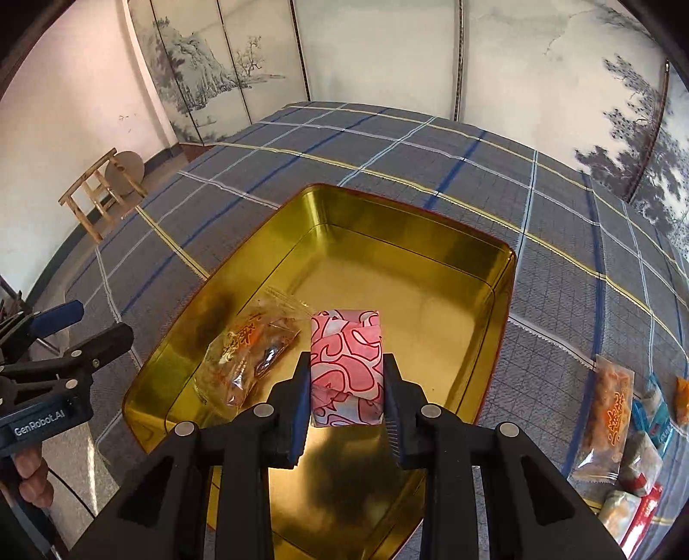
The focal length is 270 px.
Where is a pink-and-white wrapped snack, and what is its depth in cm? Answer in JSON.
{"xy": [347, 345], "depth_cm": 10.8}
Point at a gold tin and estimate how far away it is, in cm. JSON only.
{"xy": [414, 241], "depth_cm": 20.9}
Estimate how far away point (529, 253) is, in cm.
21.1
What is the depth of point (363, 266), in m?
0.218
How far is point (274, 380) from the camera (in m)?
0.172
